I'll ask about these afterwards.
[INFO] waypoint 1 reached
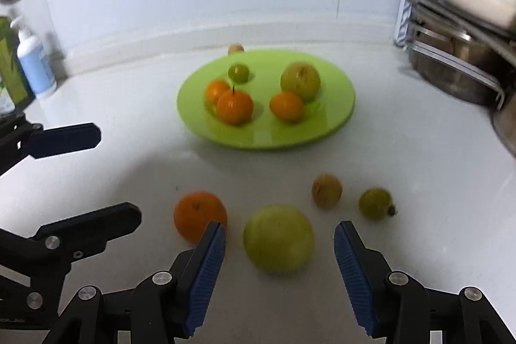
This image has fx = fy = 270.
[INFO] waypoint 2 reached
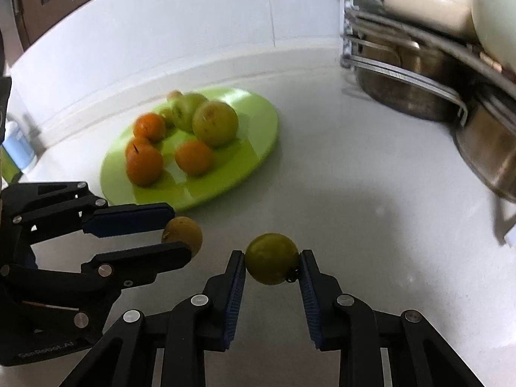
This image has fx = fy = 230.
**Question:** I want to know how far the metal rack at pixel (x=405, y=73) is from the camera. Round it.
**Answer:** 21 centimeters

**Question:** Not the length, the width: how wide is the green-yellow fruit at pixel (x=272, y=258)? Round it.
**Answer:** 3 centimeters

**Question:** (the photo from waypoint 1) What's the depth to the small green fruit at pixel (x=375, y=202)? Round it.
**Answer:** 20 centimeters

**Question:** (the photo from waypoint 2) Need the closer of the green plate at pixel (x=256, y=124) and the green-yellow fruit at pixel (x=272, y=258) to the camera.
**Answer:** the green-yellow fruit

